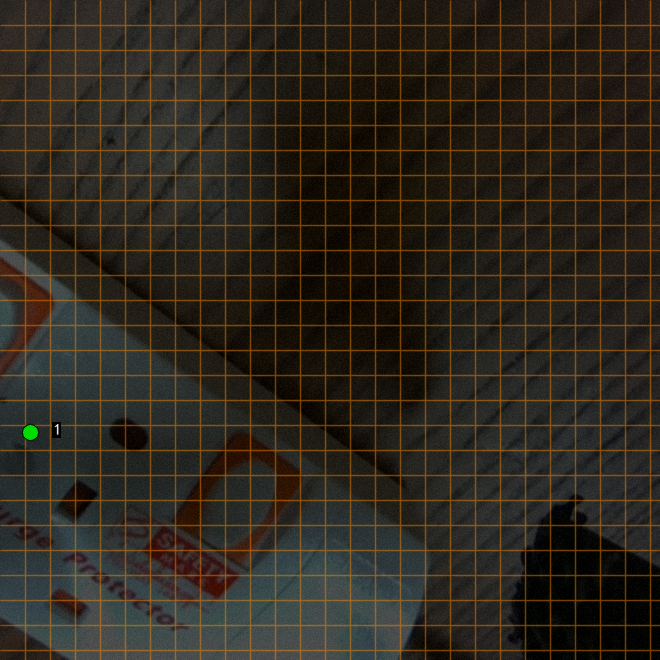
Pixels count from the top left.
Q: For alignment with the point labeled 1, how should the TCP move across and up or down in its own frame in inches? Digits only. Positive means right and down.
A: -1.5, -0.4
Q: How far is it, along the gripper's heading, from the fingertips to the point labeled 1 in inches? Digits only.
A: 0.6
